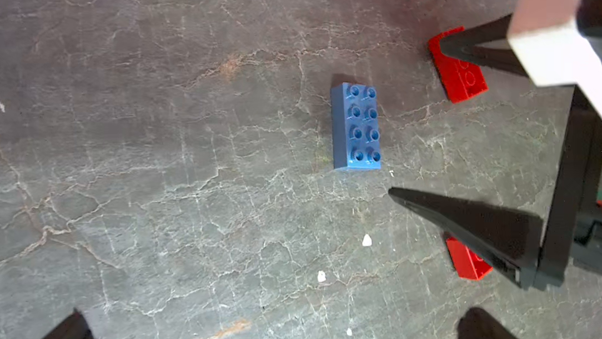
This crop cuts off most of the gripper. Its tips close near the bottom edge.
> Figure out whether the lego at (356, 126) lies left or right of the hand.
Easy: right.
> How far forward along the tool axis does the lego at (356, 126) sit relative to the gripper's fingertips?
Still 194 mm.
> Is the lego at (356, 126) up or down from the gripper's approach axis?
You'd move down.
